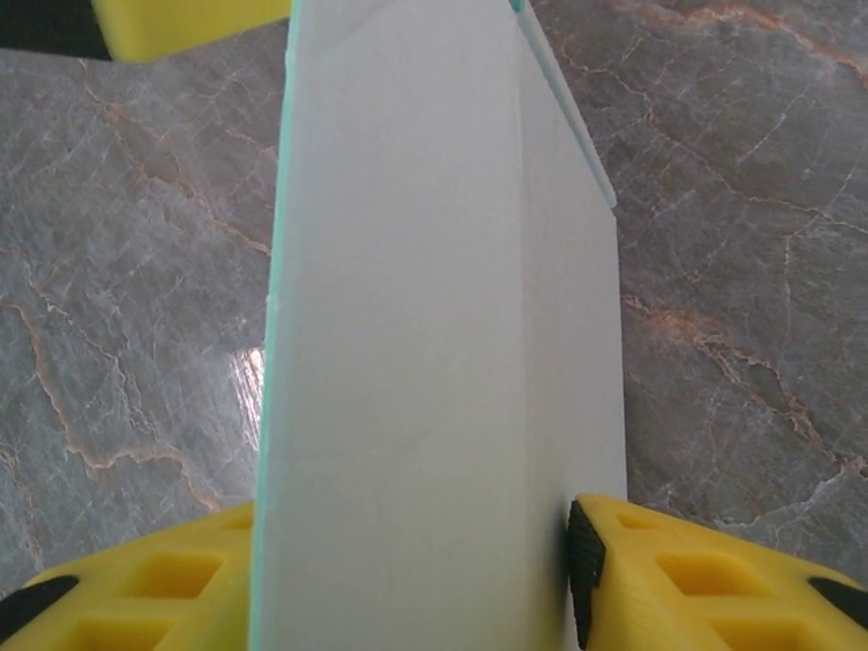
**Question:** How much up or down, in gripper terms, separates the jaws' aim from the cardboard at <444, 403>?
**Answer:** 1.4 in up

